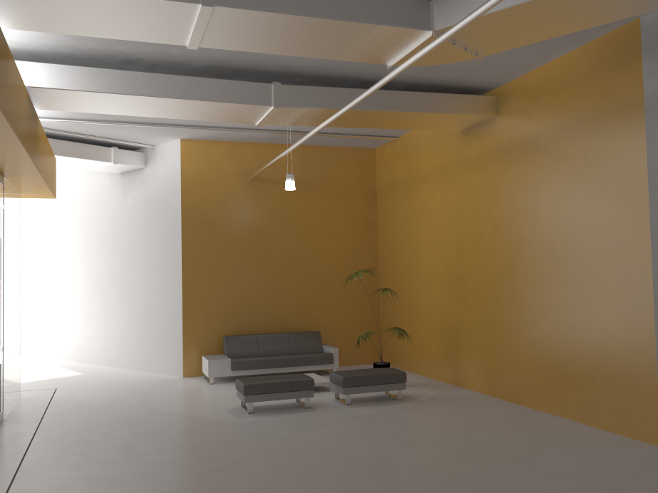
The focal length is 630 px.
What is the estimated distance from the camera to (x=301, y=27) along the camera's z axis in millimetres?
5778

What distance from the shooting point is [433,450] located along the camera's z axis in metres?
6.56

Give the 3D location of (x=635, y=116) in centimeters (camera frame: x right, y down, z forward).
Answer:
(328, -139, 681)

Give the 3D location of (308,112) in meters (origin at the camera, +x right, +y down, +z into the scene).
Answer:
(-0.28, -1.80, 8.44)

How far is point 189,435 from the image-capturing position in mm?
7379

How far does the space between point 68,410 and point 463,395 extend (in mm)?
5762

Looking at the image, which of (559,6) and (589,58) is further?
(589,58)

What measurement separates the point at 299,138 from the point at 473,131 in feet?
12.2

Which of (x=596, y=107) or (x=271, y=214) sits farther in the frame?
(x=271, y=214)

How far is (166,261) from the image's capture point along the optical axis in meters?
12.2

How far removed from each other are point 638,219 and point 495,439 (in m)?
2.82

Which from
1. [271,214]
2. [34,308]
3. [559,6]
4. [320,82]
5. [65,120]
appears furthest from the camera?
[34,308]

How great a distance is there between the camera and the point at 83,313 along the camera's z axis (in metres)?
14.2

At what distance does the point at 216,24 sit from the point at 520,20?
9.01 ft

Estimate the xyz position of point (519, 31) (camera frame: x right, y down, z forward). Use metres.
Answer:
(1.81, -2.04, 6.02)

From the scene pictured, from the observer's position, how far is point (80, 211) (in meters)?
14.4

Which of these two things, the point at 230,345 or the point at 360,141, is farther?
the point at 360,141

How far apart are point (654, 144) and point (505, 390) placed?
4039 mm

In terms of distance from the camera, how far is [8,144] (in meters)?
6.63

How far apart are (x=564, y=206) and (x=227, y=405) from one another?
533cm

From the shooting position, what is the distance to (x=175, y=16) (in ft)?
17.9

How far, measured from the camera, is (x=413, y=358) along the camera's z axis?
11.8 m

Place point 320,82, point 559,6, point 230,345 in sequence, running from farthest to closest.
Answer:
1. point 230,345
2. point 320,82
3. point 559,6
